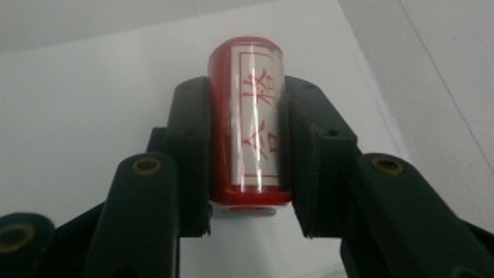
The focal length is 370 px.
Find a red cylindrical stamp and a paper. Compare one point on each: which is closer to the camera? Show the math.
Red cylindrical stamp: pixel (248, 154), depth: about 8.5 cm
Paper: pixel (76, 96), depth: about 14.2 cm
Depths: 8.5 < 14.2
Answer: red cylindrical stamp
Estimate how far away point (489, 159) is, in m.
0.143
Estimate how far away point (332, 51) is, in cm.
15.3
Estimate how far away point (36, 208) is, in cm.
12.7
